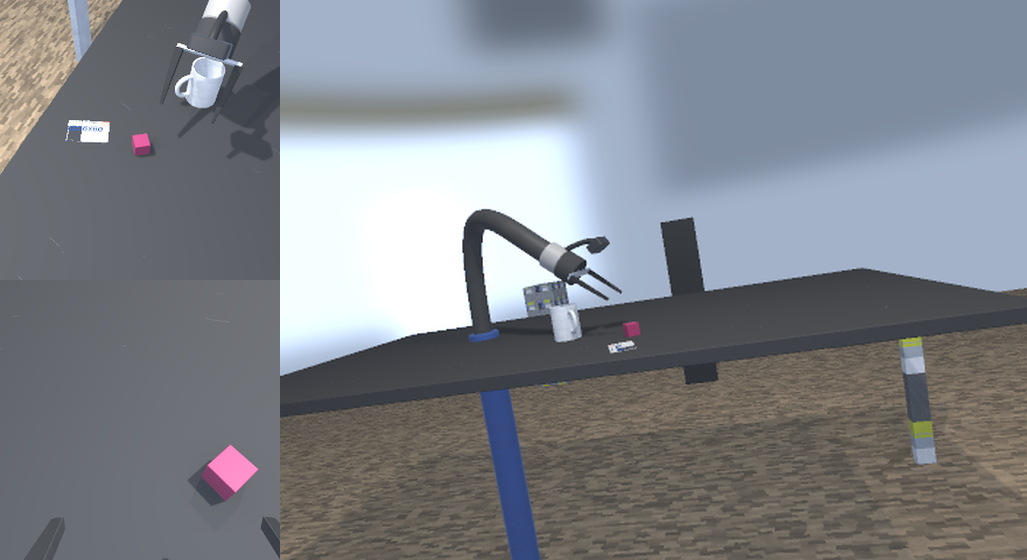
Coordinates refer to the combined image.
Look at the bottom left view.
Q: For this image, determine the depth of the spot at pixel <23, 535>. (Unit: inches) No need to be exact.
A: 8 in
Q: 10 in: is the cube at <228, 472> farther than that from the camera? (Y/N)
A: N
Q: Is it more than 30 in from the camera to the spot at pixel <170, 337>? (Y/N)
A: N
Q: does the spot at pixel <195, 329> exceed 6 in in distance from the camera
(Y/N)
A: Y
